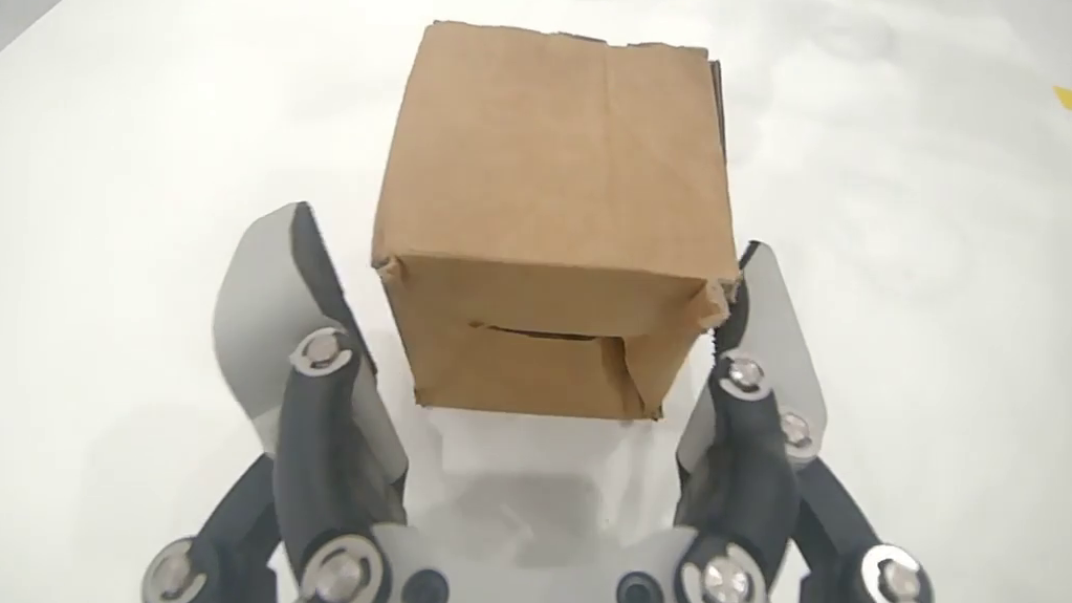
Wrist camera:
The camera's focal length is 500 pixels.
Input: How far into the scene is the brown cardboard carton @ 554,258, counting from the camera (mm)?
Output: Approximately 97 millimeters.
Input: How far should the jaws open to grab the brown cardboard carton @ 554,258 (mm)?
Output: Approximately 74 millimeters.
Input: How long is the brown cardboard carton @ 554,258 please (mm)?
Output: Approximately 110 millimeters.
